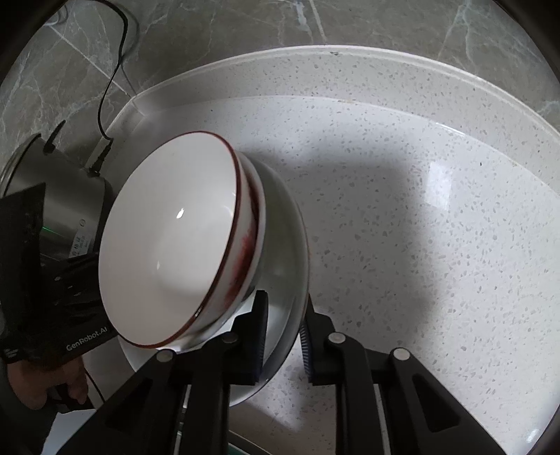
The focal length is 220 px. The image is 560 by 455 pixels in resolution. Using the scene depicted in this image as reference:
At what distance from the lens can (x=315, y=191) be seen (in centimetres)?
16.2

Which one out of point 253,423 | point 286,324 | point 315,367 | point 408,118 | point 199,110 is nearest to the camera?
point 315,367

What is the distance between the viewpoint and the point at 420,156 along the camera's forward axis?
0.139 m

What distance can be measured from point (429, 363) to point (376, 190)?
5.12 inches

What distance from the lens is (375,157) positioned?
15.3 cm

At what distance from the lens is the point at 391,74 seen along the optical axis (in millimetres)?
125

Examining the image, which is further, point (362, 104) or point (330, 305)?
point (362, 104)

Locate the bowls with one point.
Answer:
(168, 238)

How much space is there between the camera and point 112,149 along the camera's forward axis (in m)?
0.361

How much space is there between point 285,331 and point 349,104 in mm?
212

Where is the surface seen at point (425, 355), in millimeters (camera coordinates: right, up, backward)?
(94, -73, -102)

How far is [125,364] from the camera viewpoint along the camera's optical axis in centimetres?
18.5

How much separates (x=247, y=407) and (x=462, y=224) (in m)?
0.213

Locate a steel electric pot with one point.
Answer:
[56,195]

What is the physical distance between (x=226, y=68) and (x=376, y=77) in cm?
17.7

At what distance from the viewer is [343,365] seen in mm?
63

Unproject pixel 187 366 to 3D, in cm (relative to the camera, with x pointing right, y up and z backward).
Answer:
(-3.4, -4.5, -6.4)

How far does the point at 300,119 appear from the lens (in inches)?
7.50

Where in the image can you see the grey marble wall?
[209, 31]

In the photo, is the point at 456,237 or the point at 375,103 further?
the point at 375,103
